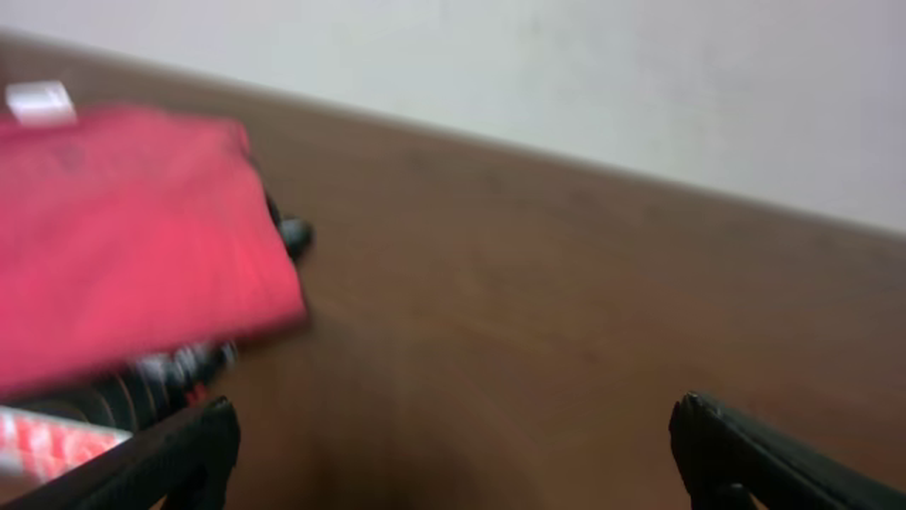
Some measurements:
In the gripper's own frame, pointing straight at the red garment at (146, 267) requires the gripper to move down.
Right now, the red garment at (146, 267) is 197 millimeters from the gripper tips.
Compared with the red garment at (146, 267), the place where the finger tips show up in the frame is lower.
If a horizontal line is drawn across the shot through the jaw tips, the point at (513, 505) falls below it.
